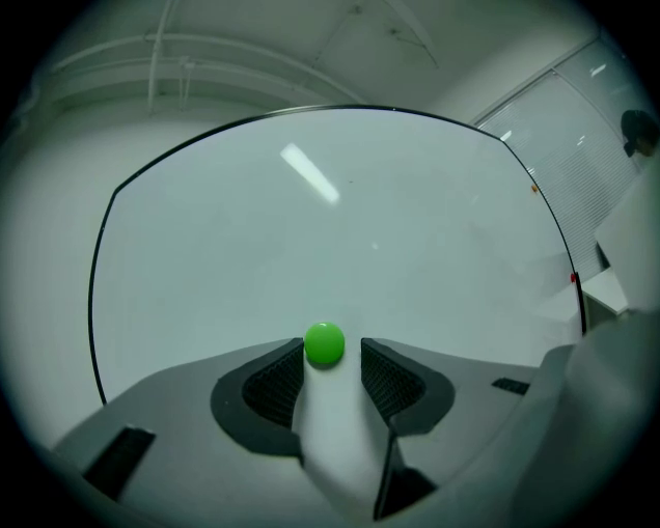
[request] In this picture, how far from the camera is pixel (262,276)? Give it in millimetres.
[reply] 120 mm
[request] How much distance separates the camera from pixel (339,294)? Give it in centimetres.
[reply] 11.8 cm
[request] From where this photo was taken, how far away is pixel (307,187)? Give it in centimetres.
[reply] 15.0 cm
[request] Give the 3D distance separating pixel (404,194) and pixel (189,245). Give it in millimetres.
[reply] 231 mm
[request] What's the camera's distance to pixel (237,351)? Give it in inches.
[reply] 4.0 in
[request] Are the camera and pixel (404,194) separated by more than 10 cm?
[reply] yep
